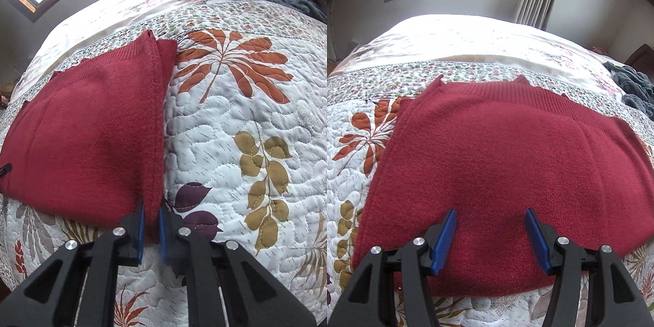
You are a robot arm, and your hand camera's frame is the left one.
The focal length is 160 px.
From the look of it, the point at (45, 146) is 18.2 cm from the camera.
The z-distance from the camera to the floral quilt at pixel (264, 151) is 11.0 cm.
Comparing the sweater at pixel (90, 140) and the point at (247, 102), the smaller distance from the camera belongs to the point at (247, 102).
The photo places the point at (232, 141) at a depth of 11.8 cm.
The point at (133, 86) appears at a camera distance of 15.1 cm.
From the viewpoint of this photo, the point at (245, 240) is 9.4 cm away.
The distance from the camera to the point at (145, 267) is 11.0 cm.
